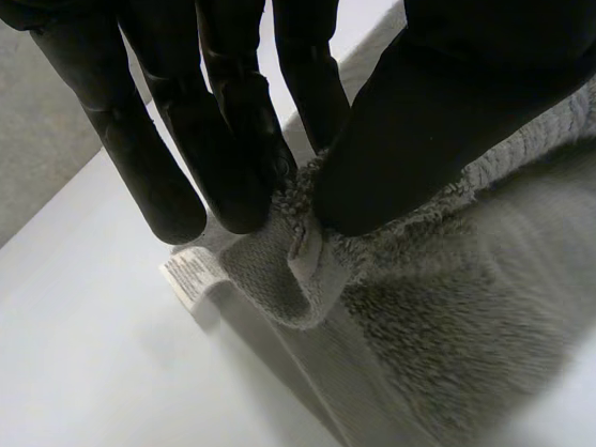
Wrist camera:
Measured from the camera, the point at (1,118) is 523 millimeters away.
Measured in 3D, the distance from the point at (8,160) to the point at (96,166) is 107 millimeters.
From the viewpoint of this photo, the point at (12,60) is 511 millimeters away.
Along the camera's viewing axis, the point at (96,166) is 574 millimeters out.
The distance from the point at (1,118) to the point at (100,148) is 120 millimeters.
